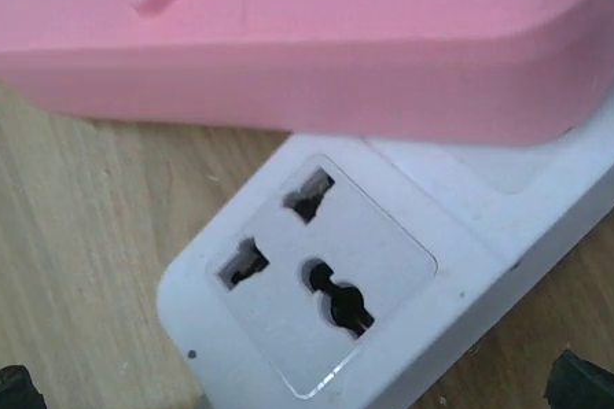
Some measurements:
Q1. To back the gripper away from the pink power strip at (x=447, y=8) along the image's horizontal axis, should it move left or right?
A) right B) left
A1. B

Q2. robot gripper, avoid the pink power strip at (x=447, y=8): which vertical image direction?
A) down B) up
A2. A

